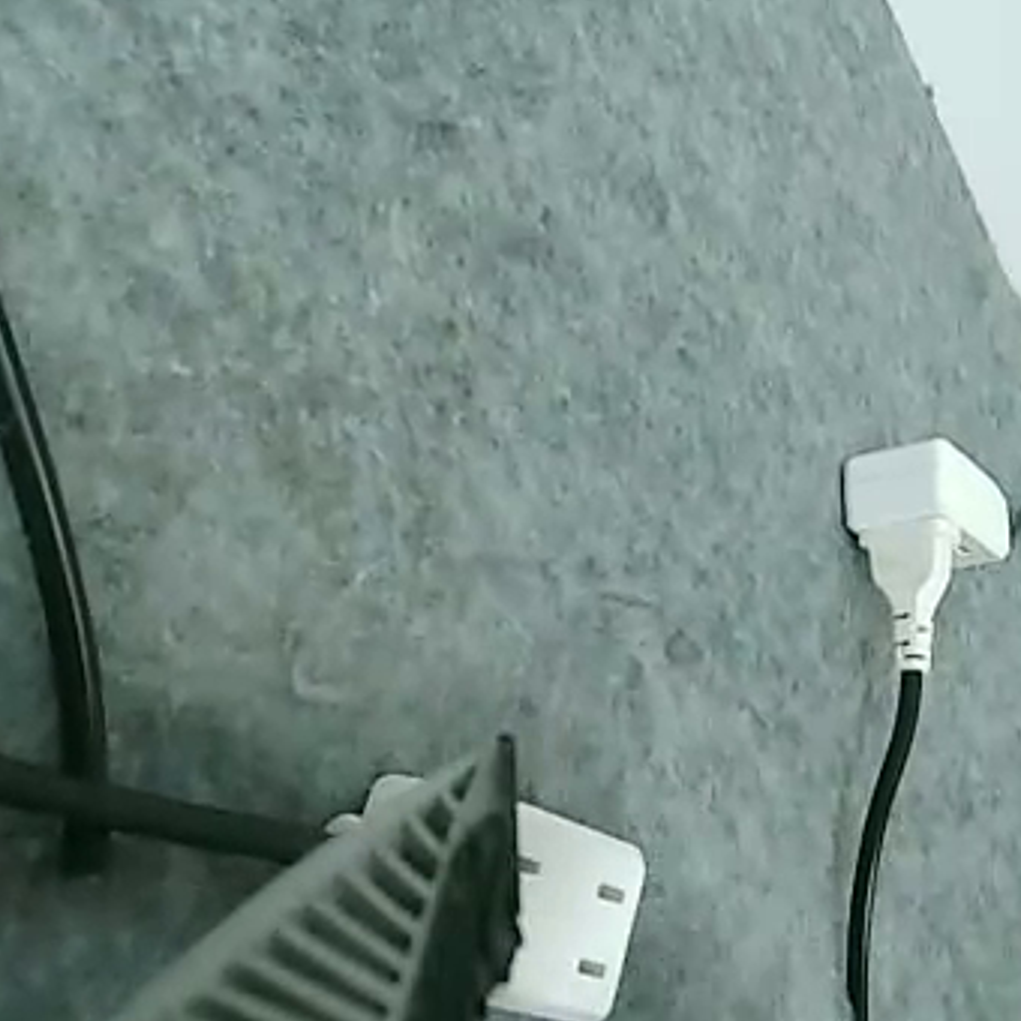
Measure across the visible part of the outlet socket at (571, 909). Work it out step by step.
Physical size ≈ 2.9 cm
Edge pixels: (556, 1020), (583, 826)
Apparent size = √((583 - 556)² + (1020 - 826)²) = 196 px
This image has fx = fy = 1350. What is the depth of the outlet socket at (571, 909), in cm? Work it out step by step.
Depth = focal length × physical size / apparent size = 1350 × 2.9 / 196 = 20.0 cm
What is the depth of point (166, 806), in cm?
17.0
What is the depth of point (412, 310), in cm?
22.8
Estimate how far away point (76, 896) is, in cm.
16.4
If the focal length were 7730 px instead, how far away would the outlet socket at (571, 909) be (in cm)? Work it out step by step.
Depth = focal length × physical size / apparent size = 7730 × 2.9 / 196 = 114.4 cm
